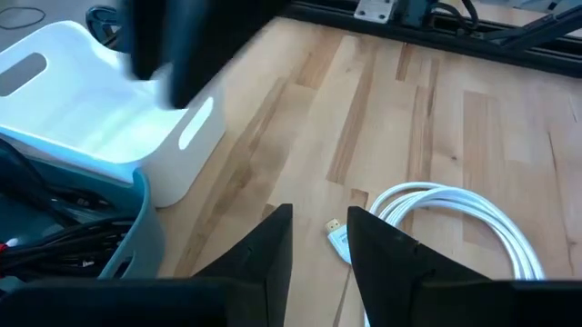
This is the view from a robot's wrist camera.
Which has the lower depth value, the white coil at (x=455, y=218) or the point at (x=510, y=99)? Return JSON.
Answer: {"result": "white coil at (x=455, y=218)"}
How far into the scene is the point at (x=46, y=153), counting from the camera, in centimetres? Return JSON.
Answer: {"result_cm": 22.2}
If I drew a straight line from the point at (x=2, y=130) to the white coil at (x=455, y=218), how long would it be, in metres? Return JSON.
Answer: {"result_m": 0.375}
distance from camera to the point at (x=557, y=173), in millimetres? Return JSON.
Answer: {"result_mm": 301}
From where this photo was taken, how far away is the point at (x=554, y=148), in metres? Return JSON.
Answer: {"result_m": 0.321}
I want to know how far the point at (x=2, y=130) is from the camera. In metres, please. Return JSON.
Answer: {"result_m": 0.215}
